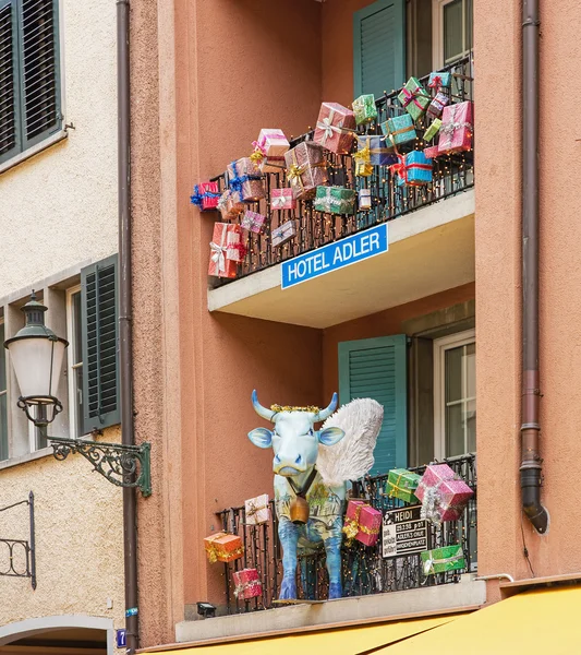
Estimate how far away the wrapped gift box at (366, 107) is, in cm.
1374.2
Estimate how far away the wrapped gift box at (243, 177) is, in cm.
1473.4
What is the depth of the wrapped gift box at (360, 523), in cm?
1334.4
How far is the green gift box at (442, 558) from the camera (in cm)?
1246.1
